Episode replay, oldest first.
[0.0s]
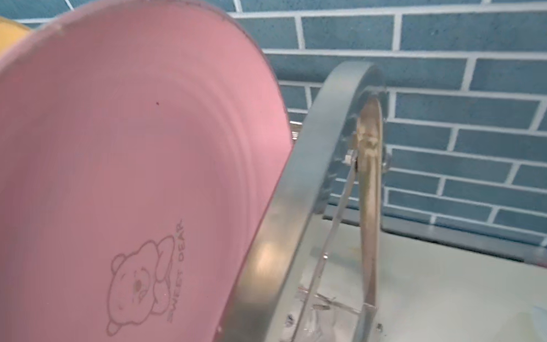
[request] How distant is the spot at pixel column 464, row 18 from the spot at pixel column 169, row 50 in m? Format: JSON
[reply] {"value_m": 0.298}
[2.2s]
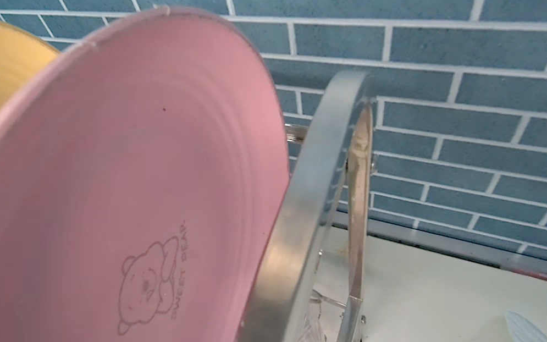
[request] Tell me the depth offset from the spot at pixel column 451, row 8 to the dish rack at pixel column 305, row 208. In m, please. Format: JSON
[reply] {"value_m": -0.221}
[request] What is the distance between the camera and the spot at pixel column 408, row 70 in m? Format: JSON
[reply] {"value_m": 0.379}
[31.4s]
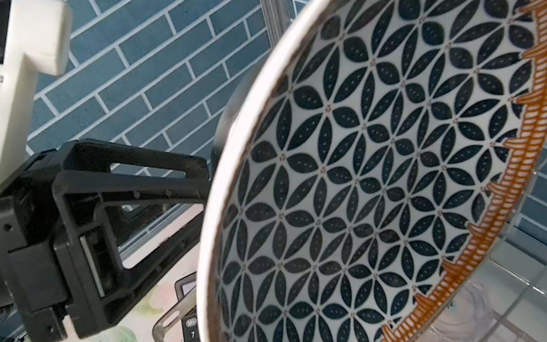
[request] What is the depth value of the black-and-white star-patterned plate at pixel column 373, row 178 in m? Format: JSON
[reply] {"value_m": 0.195}
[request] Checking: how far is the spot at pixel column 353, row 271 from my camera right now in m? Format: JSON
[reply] {"value_m": 0.216}
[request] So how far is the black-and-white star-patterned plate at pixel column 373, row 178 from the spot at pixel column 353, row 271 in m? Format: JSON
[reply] {"value_m": 0.054}
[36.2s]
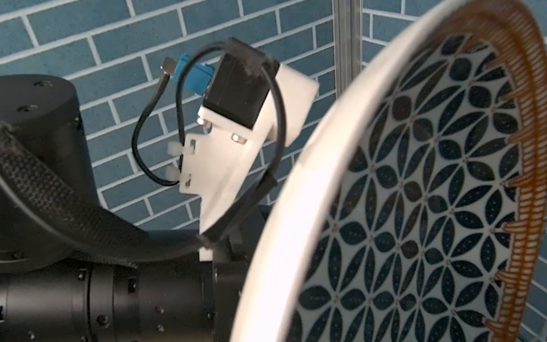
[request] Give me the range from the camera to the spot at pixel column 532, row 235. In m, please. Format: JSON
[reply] {"value_m": 0.190}
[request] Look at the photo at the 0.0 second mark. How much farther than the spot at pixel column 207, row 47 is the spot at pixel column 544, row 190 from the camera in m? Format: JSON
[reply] {"value_m": 0.312}
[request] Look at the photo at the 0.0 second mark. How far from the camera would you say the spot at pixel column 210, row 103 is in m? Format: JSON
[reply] {"value_m": 0.156}
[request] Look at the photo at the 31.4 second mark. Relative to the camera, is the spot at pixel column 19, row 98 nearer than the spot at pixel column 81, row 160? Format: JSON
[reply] {"value": true}
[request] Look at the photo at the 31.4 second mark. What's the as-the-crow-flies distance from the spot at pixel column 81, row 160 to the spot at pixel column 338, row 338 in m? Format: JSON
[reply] {"value_m": 0.164}
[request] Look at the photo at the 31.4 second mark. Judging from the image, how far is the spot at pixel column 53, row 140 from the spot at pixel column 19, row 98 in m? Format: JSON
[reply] {"value_m": 0.440}
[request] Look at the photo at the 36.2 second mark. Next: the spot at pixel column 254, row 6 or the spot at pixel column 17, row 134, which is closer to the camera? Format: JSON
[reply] {"value": "spot at pixel column 17, row 134"}
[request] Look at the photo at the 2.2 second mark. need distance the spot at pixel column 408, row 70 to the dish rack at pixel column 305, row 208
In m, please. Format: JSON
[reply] {"value_m": 0.314}
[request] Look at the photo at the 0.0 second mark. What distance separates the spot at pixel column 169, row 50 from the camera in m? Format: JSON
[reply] {"value_m": 0.122}
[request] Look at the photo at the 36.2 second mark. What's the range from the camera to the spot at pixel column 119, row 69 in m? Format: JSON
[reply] {"value_m": 0.490}
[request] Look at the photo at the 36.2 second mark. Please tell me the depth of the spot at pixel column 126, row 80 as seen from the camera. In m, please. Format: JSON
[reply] {"value_m": 0.502}
